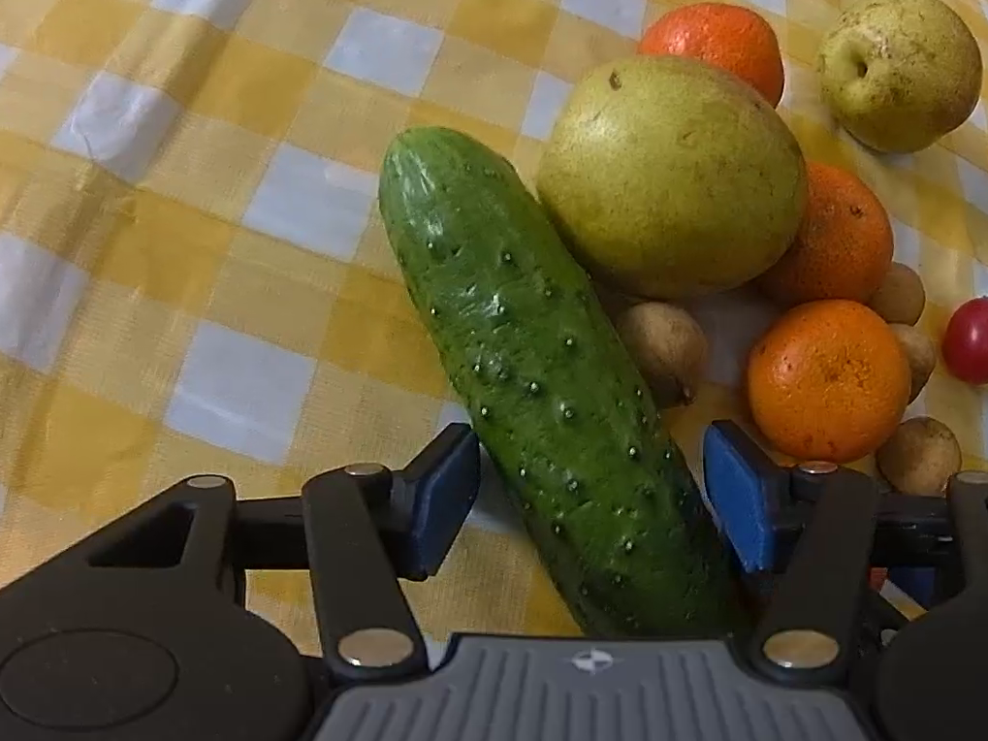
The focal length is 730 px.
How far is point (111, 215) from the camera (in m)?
0.153
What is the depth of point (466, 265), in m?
0.149
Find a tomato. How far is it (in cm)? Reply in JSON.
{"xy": [977, 338], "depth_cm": 22.4}
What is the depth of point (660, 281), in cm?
17.1
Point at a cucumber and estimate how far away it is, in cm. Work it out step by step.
Pixel: (563, 412)
Opposite edges: (475, 430), (625, 352)
Span in the image = √((625 - 475)² + (430 - 352)²) = 169 px
True span ≈ 3.5 cm
Depth = focal length · true span / span in the image = 730 · 3.5 / 169 = 15.1 cm
